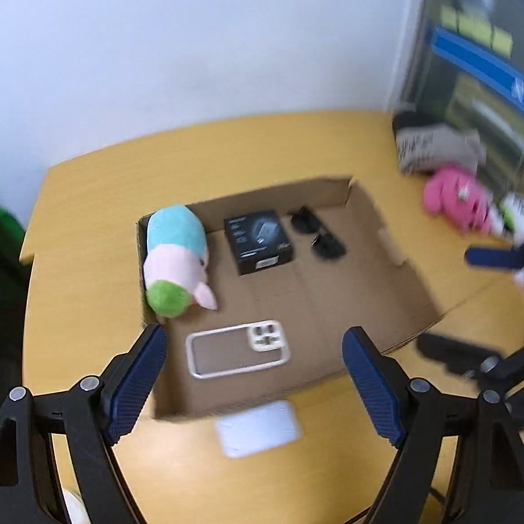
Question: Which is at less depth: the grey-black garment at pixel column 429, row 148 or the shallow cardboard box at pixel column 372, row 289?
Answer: The closer one is the shallow cardboard box.

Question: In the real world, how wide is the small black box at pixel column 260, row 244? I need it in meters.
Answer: Around 0.101m across.

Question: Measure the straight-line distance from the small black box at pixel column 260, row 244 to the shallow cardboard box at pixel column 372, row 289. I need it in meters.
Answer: Best guess: 0.220m.

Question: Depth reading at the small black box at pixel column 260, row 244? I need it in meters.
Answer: 0.470m, roughly.

